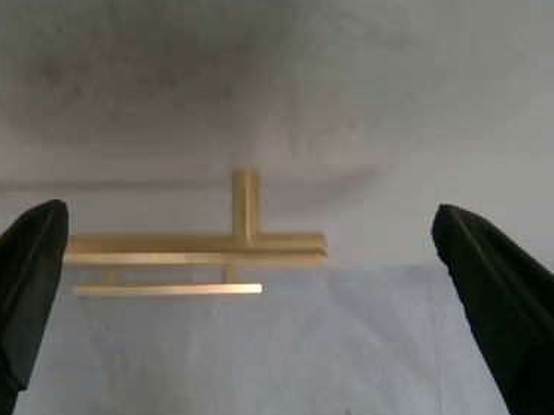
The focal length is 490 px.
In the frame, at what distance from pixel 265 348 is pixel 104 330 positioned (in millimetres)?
198

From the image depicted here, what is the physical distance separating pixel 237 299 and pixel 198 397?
0.13 metres

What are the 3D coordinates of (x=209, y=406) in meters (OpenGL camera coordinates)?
(-0.082, -0.240, -0.569)

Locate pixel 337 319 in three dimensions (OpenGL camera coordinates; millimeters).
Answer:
(73, -140, -615)

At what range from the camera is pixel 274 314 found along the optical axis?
1.979ft

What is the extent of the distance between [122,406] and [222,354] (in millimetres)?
134

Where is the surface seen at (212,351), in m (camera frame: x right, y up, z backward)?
(-0.080, -0.177, -0.583)

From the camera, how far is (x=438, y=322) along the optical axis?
634 millimetres

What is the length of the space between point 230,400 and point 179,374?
69 millimetres

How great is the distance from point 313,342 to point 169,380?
18.2cm

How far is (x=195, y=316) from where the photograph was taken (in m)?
0.59

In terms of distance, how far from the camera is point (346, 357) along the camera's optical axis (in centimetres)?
60.6

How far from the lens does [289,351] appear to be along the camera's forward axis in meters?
0.60

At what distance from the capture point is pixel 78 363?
0.55 m

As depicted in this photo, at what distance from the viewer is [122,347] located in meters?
0.57

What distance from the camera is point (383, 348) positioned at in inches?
24.22

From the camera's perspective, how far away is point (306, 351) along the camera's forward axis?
23.63 inches
